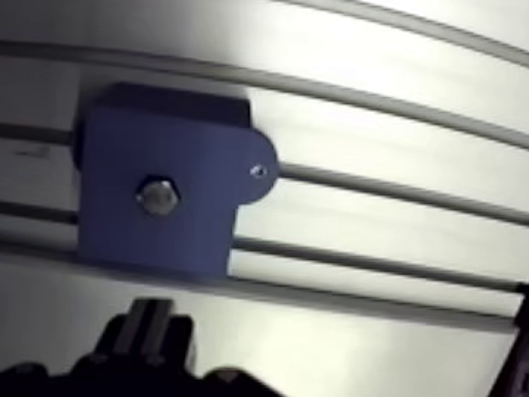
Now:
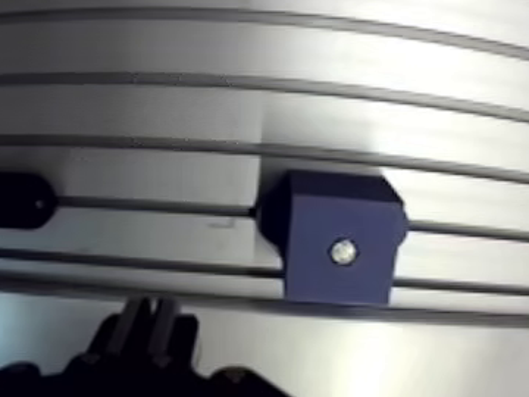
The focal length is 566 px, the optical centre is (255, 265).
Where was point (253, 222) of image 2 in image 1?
[69, 151]
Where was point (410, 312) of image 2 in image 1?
[280, 289]
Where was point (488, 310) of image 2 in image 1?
[390, 297]
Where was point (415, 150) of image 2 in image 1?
[295, 67]
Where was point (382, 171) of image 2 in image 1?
[248, 92]
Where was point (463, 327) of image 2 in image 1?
[352, 316]
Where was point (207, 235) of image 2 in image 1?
[16, 167]
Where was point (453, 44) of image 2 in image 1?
out of view
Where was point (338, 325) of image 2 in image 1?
[179, 298]
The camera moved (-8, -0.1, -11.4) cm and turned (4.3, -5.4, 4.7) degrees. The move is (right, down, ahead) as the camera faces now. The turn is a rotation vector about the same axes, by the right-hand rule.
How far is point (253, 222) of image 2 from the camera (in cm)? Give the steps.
Match in image 1: (69, 151)
Lens distortion: too large to triangulate
Depth by eye ≈ 44.1 cm
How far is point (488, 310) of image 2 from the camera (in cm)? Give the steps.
Match in image 1: (390, 297)
Lens distortion: too large to triangulate
Depth by eye ≈ 46.6 cm
